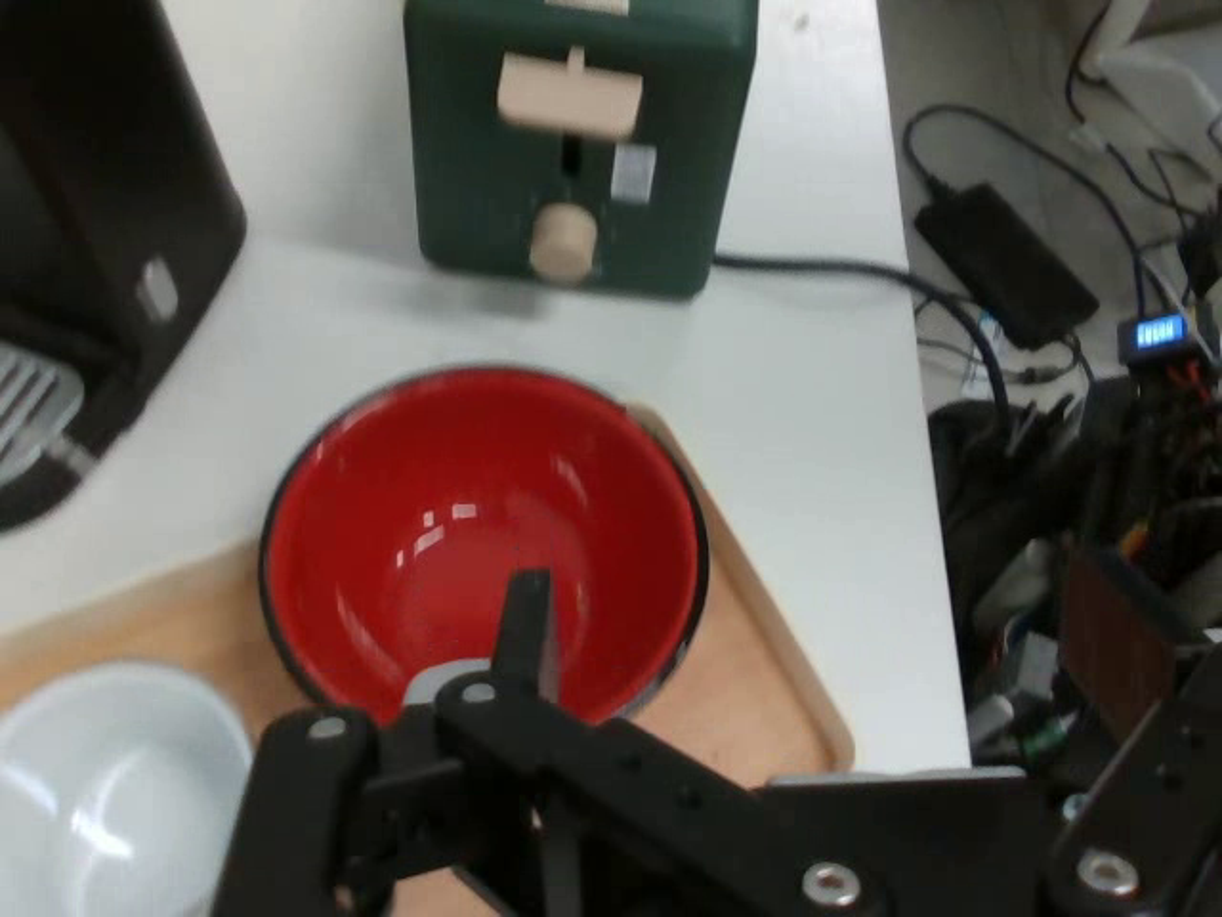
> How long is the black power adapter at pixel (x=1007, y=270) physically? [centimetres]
22
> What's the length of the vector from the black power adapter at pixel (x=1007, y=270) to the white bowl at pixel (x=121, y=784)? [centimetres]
111
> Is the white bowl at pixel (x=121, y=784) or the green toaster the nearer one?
white bowl
